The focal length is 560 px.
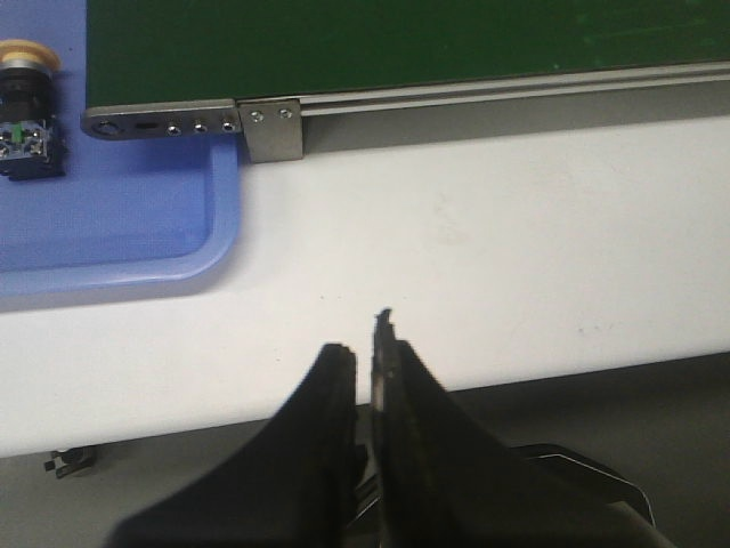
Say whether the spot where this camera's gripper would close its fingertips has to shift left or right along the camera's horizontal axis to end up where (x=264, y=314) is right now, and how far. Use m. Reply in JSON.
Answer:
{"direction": "left", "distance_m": 0.058}

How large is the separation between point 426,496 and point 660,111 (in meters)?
0.391

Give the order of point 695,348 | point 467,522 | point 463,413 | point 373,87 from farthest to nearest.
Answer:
point 695,348 → point 373,87 → point 463,413 → point 467,522

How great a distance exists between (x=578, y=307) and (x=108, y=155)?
0.971ft

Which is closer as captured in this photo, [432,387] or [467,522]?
[467,522]

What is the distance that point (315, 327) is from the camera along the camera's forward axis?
0.322 meters

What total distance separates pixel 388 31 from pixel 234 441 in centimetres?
26.3

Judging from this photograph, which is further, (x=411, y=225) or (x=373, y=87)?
(x=411, y=225)

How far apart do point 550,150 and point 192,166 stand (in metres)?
0.229

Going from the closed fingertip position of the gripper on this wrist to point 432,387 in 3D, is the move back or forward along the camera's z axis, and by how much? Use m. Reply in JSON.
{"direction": "back", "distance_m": 0.023}

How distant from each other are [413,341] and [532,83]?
156mm

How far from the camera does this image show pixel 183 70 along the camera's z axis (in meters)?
0.281

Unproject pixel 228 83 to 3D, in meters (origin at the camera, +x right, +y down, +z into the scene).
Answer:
(-0.068, -0.083, 0.280)

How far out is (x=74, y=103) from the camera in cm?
34.2

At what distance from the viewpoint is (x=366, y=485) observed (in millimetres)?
191

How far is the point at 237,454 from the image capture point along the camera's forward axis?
6.9 centimetres

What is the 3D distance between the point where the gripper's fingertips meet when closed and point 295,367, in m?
0.201

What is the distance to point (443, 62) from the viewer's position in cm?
29.2

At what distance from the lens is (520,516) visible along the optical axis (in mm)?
65

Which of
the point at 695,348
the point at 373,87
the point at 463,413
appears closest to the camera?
the point at 463,413

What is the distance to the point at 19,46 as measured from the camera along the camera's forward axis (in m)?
0.324

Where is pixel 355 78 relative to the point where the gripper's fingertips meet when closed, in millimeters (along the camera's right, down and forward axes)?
(-5, -121, 170)

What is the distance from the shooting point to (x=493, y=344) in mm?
330

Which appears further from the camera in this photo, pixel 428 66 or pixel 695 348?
pixel 695 348

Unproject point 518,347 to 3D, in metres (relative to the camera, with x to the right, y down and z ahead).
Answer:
(0.090, 0.056, 0.331)

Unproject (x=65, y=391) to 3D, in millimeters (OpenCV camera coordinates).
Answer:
(-158, 73, 299)

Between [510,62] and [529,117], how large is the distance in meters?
0.086
